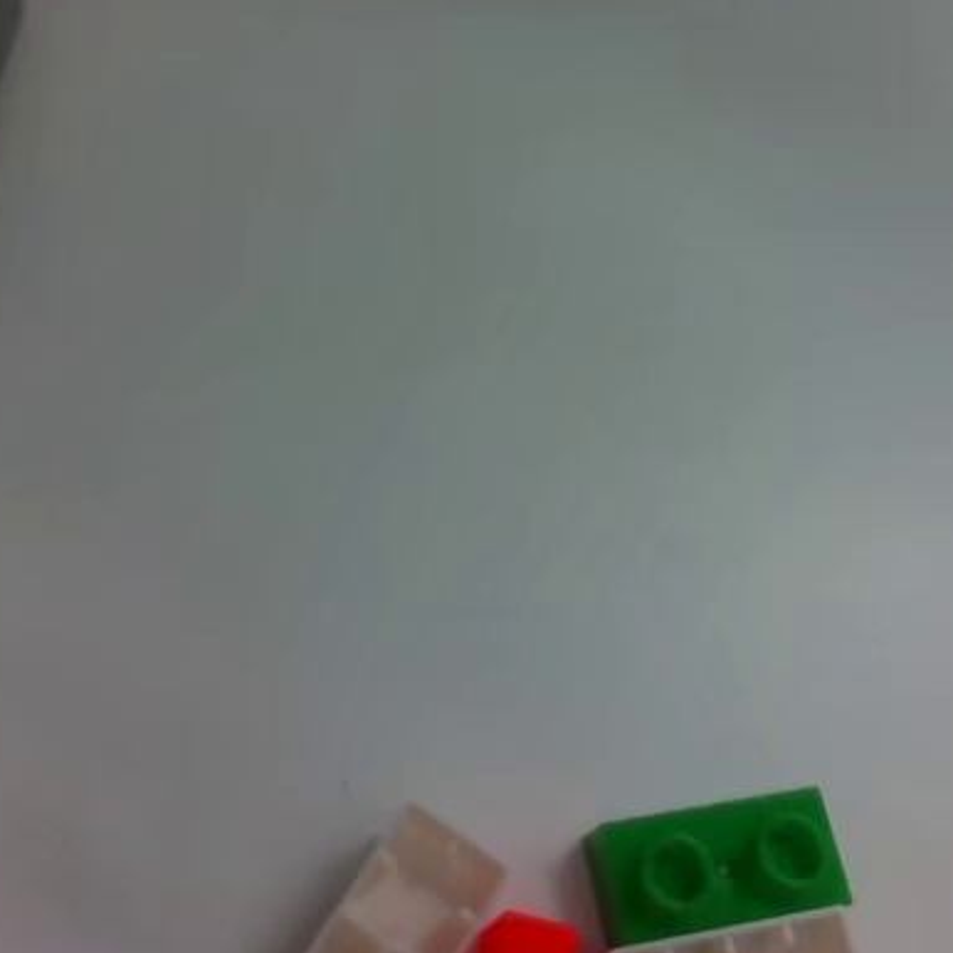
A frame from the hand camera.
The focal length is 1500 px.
How wide does the hand have to open to take the green block seen at <754, 860>? Use cm. 1.4 centimetres.
Length of the green block seen at <754, 860>? Use cm. 3.0 centimetres.
Estimate how far from the lens the green block seen at <754, 860> is. Use cm. 18.9 centimetres.
